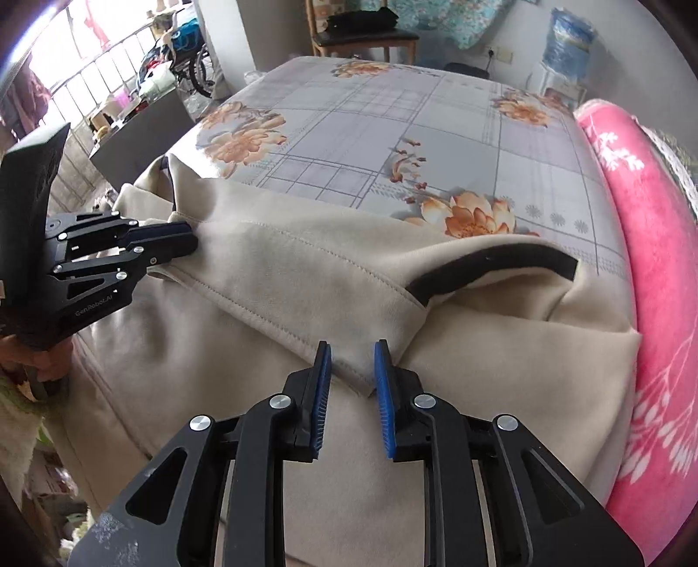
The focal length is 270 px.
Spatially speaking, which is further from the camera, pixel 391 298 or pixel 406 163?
pixel 406 163

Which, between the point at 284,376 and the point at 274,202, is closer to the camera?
the point at 284,376

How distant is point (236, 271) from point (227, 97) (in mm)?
1745

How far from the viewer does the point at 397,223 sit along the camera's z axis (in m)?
0.15

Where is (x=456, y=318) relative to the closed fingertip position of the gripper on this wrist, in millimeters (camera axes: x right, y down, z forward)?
(51, -20, 3)

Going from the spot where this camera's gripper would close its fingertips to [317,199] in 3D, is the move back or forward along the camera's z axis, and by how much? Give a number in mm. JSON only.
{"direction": "forward", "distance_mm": 77}

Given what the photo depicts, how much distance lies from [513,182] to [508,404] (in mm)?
190

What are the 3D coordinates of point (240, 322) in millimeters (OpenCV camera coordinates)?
(-70, 22, 150)

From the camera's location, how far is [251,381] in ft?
0.44

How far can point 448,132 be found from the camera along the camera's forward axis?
23.9 cm

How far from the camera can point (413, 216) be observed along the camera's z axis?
0.627 ft

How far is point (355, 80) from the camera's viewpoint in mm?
322

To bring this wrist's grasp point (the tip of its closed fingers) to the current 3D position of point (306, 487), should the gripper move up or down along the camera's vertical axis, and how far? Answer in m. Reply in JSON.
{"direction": "down", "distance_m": 0.058}

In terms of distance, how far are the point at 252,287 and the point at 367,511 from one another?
12.9cm

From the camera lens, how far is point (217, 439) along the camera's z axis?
0.200 ft

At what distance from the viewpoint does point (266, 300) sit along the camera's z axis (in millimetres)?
136

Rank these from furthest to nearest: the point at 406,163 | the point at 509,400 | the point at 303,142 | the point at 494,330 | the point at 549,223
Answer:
1. the point at 303,142
2. the point at 406,163
3. the point at 549,223
4. the point at 494,330
5. the point at 509,400

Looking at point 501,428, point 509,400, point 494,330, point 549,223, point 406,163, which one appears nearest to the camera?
point 501,428

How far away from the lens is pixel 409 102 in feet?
0.90

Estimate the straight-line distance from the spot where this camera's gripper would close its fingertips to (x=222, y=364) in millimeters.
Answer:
82

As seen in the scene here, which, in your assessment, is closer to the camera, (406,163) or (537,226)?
(537,226)

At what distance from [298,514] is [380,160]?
26.1cm

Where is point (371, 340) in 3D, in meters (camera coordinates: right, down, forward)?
(0.007, 0.025, 0.122)

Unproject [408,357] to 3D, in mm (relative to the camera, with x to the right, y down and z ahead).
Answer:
(25, 34, 124)

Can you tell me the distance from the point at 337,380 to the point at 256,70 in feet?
5.16

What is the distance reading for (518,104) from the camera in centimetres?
27.0

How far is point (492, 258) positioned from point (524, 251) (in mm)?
25
